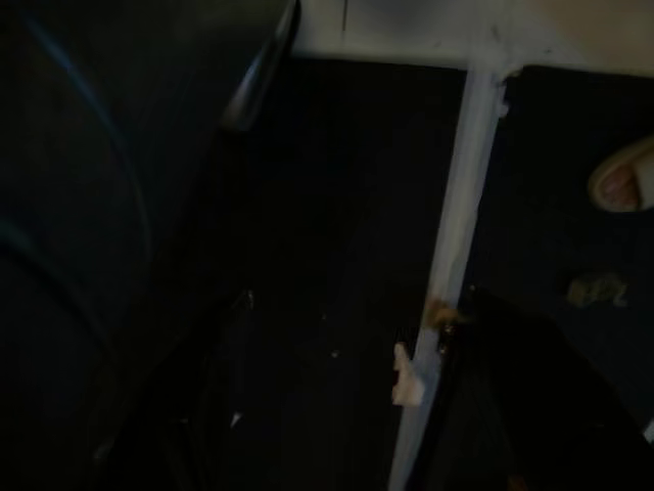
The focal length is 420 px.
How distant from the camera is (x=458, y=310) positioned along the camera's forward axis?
0.64 m

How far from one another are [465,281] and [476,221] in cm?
9.5

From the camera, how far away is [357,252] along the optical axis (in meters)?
0.58

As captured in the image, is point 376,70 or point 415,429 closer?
point 376,70

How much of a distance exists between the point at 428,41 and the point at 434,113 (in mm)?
85

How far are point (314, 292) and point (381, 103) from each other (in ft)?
0.90

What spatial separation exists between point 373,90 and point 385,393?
47.5 centimetres

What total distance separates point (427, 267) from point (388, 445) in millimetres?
361

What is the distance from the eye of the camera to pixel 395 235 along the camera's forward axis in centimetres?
58.0

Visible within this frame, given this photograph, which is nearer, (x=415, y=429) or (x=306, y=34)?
(x=306, y=34)

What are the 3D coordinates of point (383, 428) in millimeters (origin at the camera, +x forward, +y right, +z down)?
(725, 98, 328)

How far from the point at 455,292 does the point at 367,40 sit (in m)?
0.37

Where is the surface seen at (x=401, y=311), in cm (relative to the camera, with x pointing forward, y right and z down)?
(62.9, 11.1, 10.8)

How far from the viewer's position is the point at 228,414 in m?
0.09

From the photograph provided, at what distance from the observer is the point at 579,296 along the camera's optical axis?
2.105ft

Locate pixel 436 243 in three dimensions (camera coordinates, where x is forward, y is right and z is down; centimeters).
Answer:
(59.1, 15.5, 0.6)

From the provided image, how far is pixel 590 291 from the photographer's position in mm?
639

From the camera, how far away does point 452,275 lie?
2.006 ft

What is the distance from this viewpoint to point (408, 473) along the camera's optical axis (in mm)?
781

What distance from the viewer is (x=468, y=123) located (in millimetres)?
543
